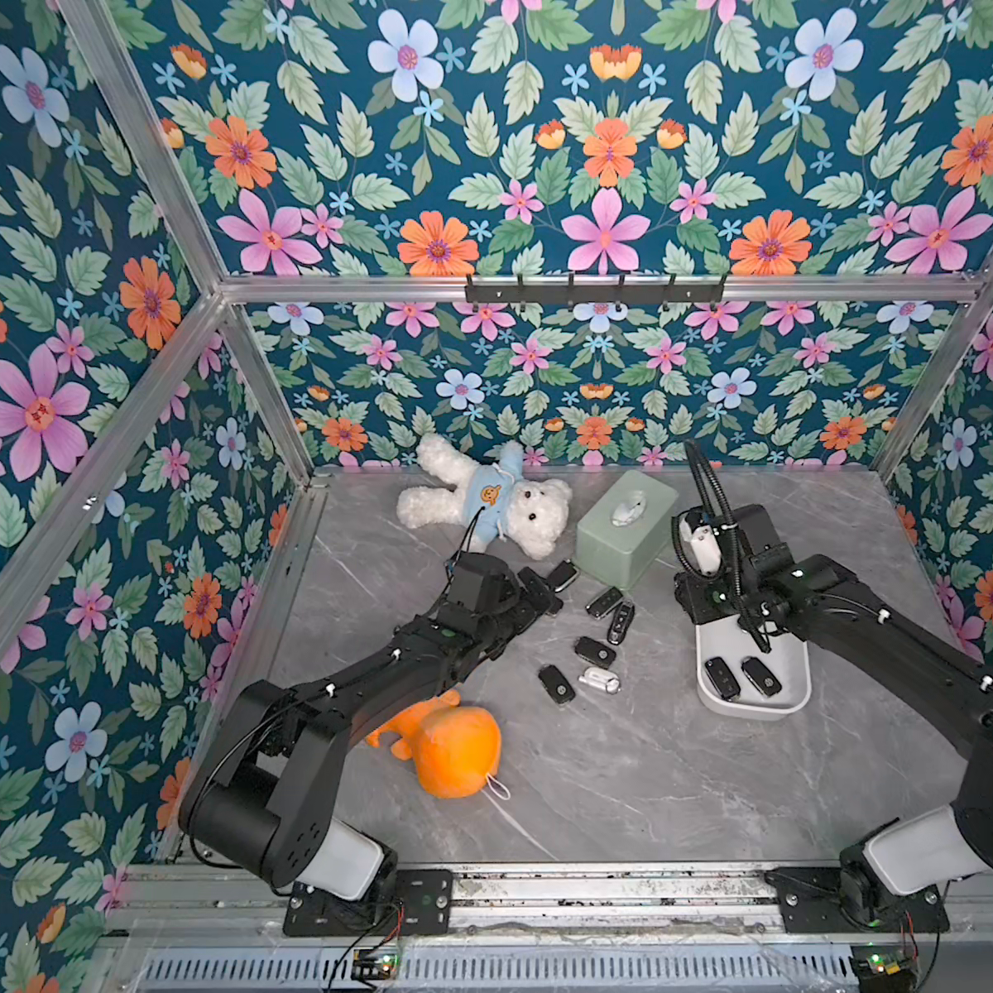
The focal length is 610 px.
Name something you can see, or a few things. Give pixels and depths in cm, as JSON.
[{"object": "black key near box", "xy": [725, 683], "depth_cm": 92.1}, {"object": "black VW key front", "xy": [559, 691], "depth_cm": 91.9}, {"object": "black key", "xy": [757, 672], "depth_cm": 93.7}, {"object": "black slim Porsche key", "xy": [622, 616], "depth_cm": 99.6}, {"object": "green tissue box", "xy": [631, 520], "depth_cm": 104.8}, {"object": "black hook rail", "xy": [623, 294], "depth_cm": 93.3}]
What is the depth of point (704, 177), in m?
0.835
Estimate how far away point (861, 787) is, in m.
0.846
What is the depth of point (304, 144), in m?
0.798
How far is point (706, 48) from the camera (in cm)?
72.1
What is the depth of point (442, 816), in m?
0.821
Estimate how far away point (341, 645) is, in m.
0.987
